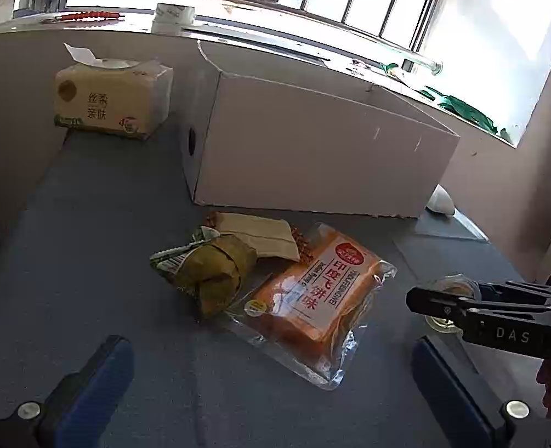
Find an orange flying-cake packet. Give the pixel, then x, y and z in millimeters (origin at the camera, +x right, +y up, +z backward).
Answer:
(316, 293), at (28, -47, -226)

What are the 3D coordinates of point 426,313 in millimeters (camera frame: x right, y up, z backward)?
(110, -64, -221)

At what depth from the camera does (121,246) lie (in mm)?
226

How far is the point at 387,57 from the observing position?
40.69 inches

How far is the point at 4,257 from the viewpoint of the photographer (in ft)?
0.591

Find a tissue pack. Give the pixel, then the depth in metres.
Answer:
[114,95], 0.335 metres

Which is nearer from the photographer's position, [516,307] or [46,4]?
[516,307]

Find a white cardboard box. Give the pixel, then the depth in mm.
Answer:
[313, 146], 291 mm

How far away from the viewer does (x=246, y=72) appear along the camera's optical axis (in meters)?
0.423

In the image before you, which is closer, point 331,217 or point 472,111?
point 331,217

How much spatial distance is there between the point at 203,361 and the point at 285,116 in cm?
19.4

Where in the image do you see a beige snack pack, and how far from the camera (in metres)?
(259, 233), 0.256 metres

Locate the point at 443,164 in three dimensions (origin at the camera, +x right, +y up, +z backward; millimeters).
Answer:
(198, 72, -360)

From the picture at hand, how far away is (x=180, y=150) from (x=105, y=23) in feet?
1.206

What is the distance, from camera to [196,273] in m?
0.186

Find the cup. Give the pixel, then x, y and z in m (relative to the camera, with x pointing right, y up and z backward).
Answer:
(448,285), at (0.134, -0.046, -0.233)

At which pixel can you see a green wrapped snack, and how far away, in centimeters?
(212, 272), 18.7 centimeters

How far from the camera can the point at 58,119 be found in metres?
0.344

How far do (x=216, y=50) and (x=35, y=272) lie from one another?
0.342 meters

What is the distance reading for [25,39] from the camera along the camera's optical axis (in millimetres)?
348

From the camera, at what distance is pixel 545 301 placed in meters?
0.185

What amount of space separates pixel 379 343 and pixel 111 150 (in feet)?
1.071

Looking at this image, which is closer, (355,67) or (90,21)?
(90,21)
